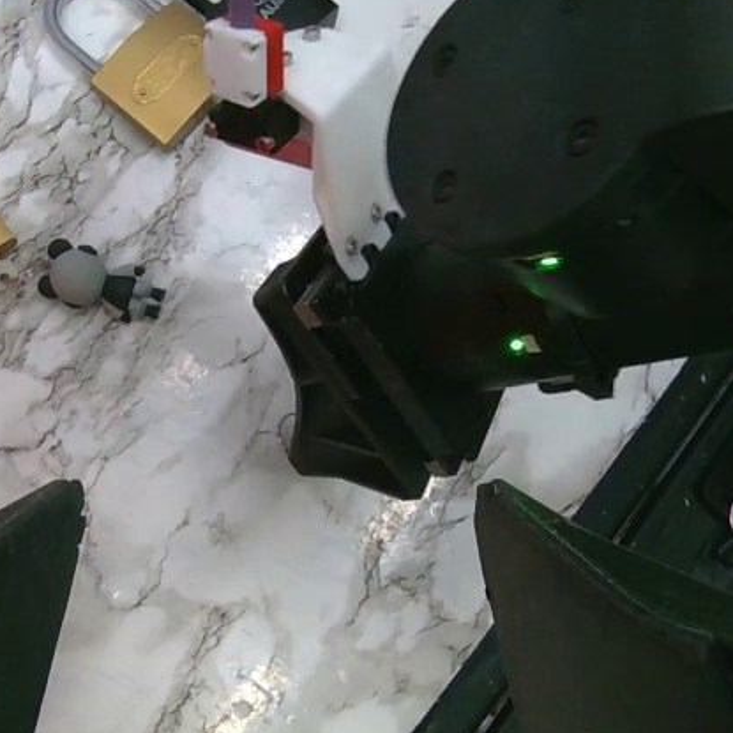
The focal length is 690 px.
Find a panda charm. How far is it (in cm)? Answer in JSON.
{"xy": [80, 281], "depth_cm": 32.7}
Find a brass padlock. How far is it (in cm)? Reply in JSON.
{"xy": [151, 78], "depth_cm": 35.1}
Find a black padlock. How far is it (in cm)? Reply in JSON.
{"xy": [299, 7], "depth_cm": 36.1}
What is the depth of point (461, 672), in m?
0.36
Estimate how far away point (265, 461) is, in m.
0.35
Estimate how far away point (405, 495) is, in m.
0.27
